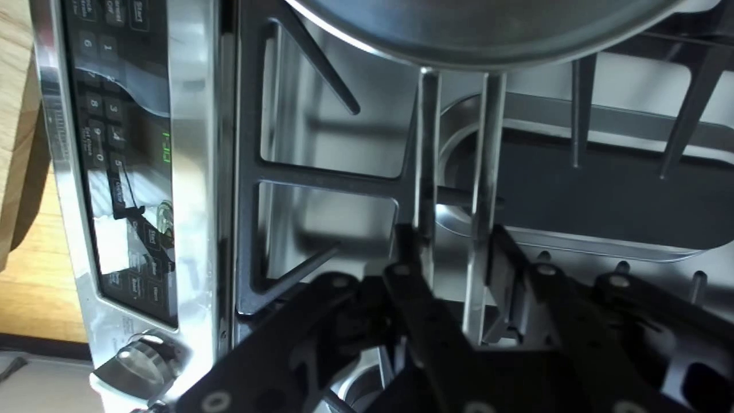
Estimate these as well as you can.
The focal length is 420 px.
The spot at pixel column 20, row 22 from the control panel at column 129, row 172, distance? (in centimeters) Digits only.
27.2
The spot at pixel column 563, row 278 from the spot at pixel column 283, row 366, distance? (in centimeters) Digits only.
8.4
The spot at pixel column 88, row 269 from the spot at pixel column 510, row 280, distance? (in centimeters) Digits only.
34.2
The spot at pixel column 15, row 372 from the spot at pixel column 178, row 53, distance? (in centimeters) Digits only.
179.3
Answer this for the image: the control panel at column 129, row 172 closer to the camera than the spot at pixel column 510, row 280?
no
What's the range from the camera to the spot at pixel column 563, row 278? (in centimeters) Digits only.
12.3
